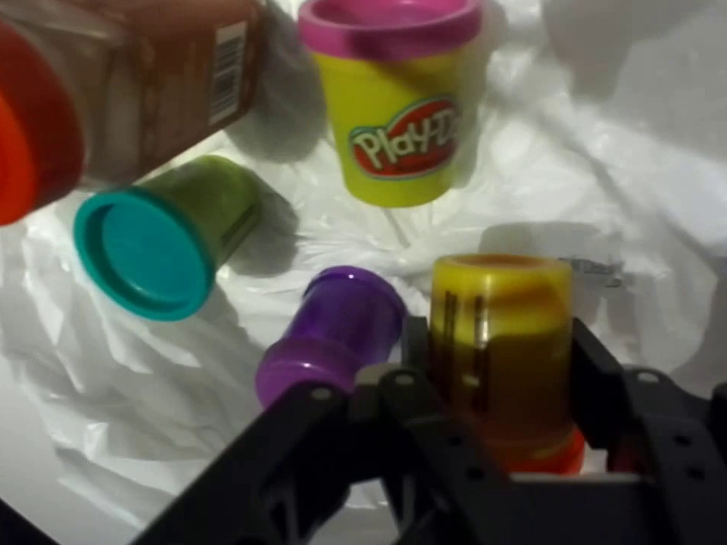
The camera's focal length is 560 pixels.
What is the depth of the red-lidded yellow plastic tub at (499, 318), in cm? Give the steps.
True span ~ 3.4 cm
Opposite edges: (434, 369), (569, 360)
Span in pixels = sqrt((569 - 434)**2 + (369 - 360)**2) = 135 px
Depth = focal length * true span / span in pixels = 560 * 3.4 / 135 = 14.1 cm
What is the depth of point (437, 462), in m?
0.090
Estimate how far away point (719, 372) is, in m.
0.193
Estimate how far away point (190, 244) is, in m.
0.182
